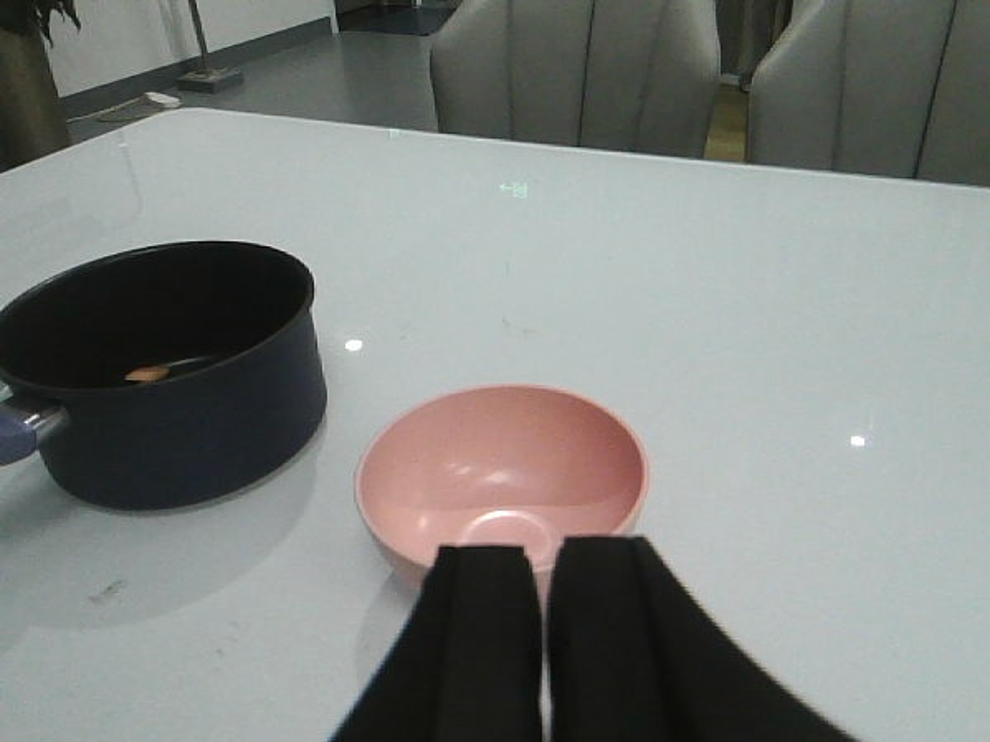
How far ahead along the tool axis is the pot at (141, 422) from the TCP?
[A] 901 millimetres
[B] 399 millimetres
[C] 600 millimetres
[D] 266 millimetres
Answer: [D]
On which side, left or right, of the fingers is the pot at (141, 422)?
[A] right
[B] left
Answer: [B]
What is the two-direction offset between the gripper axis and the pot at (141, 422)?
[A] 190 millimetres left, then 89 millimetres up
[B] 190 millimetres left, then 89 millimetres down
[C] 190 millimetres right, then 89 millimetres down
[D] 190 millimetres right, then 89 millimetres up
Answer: [B]
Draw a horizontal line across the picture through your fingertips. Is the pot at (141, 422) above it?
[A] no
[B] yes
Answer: [B]
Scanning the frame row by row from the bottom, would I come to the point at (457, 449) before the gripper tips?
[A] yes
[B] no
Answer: [B]
